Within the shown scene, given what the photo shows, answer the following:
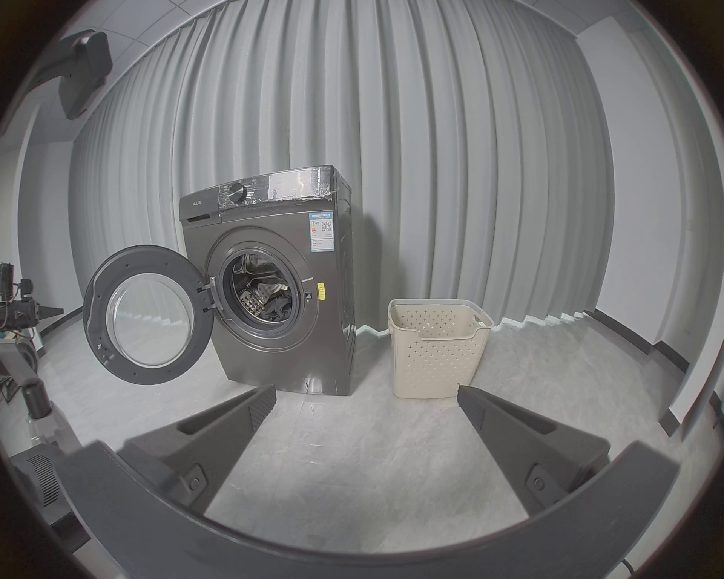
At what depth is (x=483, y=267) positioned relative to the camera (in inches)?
42.52

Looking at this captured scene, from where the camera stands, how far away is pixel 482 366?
0.874 metres

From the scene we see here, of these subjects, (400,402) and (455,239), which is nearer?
(400,402)

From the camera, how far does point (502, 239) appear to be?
1.023m

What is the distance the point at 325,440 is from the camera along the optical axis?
1.869ft

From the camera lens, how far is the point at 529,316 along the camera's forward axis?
3.936 feet

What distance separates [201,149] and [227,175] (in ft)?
1.000

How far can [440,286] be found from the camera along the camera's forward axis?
114.6 cm

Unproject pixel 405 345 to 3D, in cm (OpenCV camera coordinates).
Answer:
(14.9, 19.2, 64.6)

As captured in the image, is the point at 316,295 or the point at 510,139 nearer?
the point at 316,295

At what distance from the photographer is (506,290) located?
1115 millimetres

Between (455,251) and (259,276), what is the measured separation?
1071mm

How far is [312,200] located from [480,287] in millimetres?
1110

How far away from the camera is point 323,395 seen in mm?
768

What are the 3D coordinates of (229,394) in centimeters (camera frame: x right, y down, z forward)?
(-60.5, 48.1, 72.3)

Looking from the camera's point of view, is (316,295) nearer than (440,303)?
Yes

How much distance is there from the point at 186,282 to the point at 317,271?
45.8 cm

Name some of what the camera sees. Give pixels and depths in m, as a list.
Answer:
- basket (438, 350): 0.642 m
